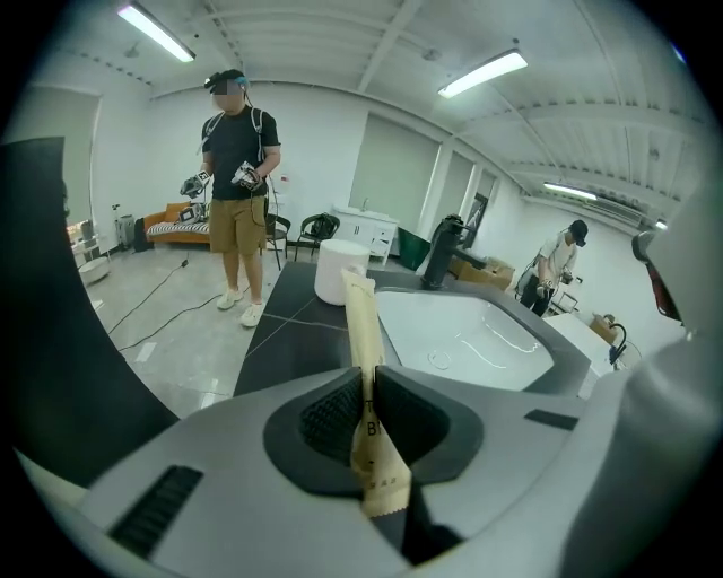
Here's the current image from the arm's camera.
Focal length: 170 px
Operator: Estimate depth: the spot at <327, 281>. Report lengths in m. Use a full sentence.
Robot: From where the picture was taken, the spot at <327, 281> is about 0.26 metres away.
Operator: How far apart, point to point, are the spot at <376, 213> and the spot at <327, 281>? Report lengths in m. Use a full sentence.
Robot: As the crow flies, the spot at <376, 213> to the spot at <327, 281> is 2.88 metres.
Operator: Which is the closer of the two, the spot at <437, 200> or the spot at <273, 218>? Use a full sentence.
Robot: Between the spot at <437, 200> and the spot at <273, 218>, the lens is nearest to the spot at <273, 218>.
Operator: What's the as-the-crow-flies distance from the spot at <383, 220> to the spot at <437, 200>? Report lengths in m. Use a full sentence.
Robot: As the crow flies, the spot at <383, 220> to the spot at <437, 200> is 1.50 metres.
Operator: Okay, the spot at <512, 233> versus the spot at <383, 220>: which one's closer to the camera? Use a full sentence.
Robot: Checking the spot at <512, 233> against the spot at <383, 220>, the one with less depth is the spot at <383, 220>.
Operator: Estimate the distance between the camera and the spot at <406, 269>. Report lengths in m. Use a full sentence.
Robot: As far as I can tell, the spot at <406, 269> is 2.99 metres from the camera.
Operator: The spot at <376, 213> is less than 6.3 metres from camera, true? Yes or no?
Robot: yes
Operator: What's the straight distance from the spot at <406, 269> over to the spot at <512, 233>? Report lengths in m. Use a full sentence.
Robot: The distance of the spot at <406, 269> from the spot at <512, 233> is about 3.84 metres.
